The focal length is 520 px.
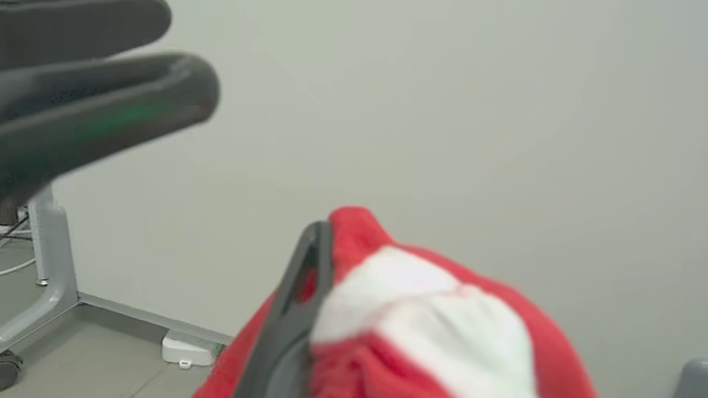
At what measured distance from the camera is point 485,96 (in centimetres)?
58.2

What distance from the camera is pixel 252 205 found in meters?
0.721

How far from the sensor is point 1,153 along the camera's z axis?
2.90 inches

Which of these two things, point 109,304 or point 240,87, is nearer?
point 240,87

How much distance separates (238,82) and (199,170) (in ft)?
0.473

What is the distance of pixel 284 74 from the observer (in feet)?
2.109

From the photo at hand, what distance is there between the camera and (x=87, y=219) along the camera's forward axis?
82.4 centimetres

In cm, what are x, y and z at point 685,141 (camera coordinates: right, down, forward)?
(34.2, -5.9, 53.8)

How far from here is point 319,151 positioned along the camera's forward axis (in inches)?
26.08

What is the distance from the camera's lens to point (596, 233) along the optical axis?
0.595m

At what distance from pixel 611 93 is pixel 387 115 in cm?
24.2

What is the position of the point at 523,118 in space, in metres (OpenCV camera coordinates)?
(0.186, -0.089, 0.578)

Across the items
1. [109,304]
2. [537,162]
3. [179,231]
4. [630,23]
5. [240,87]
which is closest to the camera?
[630,23]

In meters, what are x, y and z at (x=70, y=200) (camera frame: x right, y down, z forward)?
(-0.463, 0.003, 0.824)

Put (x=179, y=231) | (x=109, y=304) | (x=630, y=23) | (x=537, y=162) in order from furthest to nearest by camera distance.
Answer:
(x=109, y=304) > (x=179, y=231) > (x=537, y=162) > (x=630, y=23)

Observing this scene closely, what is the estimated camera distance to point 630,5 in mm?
514

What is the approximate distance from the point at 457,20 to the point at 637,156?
0.241 m

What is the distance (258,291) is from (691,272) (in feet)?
1.826

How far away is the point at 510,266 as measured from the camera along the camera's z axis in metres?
0.639

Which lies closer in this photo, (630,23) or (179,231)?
(630,23)

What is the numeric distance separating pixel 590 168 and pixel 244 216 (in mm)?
447

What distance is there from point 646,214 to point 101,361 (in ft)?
2.726

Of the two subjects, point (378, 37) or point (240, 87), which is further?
point (240, 87)
